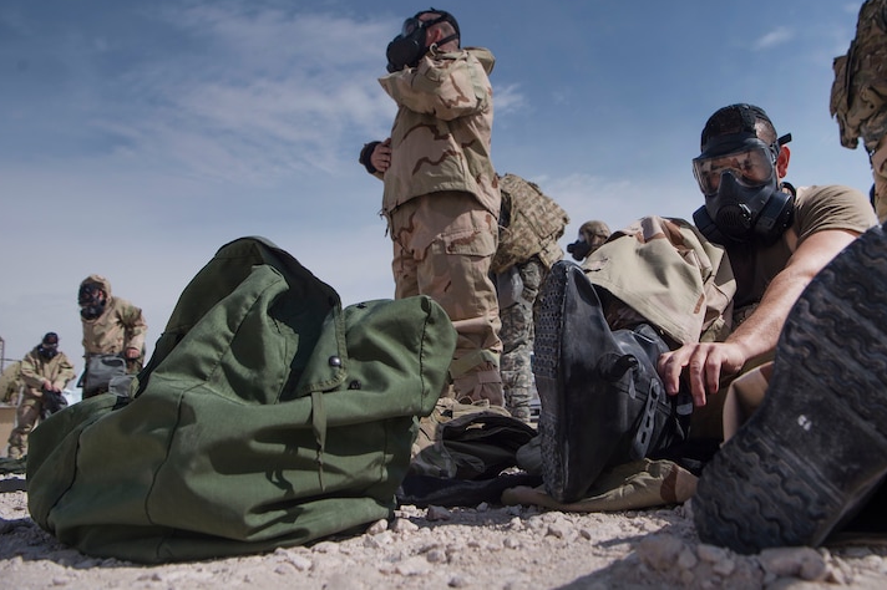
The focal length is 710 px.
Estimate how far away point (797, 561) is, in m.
1.01
